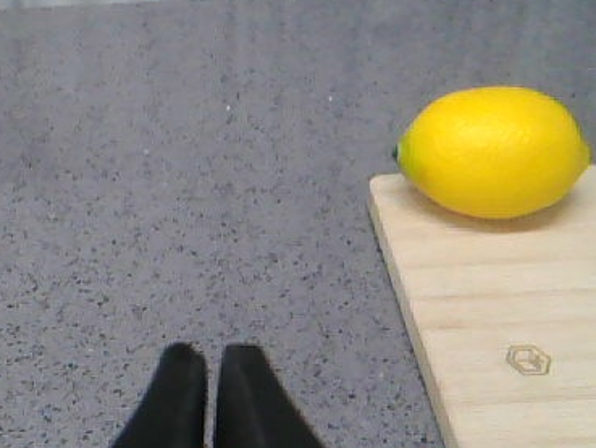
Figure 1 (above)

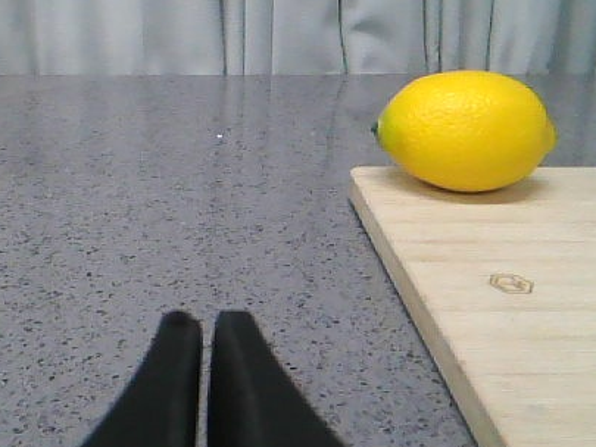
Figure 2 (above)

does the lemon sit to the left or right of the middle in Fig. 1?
right
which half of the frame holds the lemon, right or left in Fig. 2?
right
